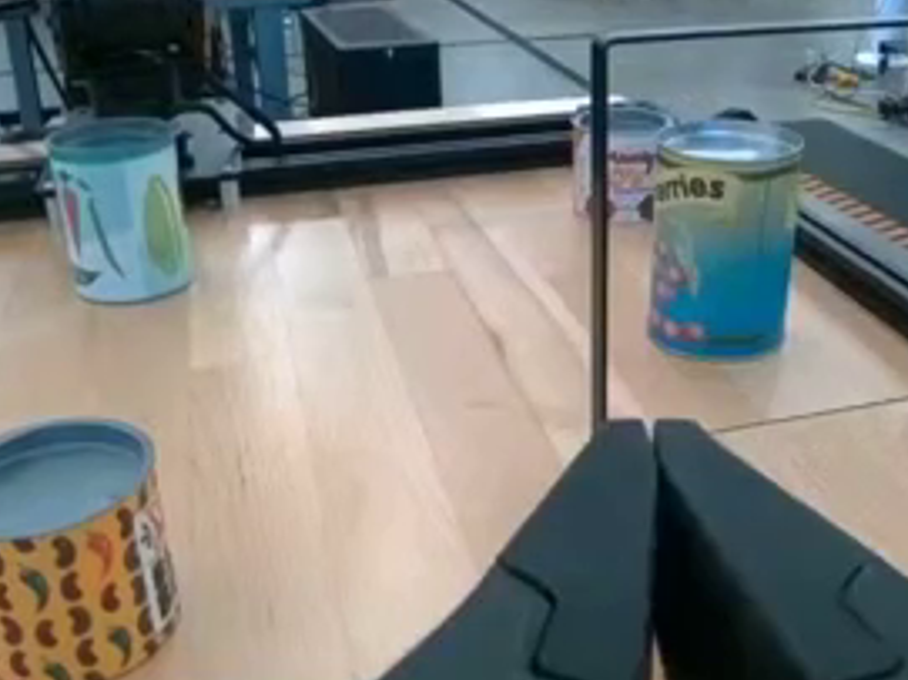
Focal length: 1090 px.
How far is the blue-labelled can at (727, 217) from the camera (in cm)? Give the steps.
Physical size ≈ 11.2 cm
Edges: (720, 358), (732, 120)
Size in pixels = √((732 − 720)² + (358 − 120)²) = 238 px
Depth = focal length × physical size / size in pixels = 1090 × 11.2 / 238 = 51.3 cm
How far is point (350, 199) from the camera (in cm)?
73.0
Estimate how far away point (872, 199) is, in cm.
334.0
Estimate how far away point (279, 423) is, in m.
0.462
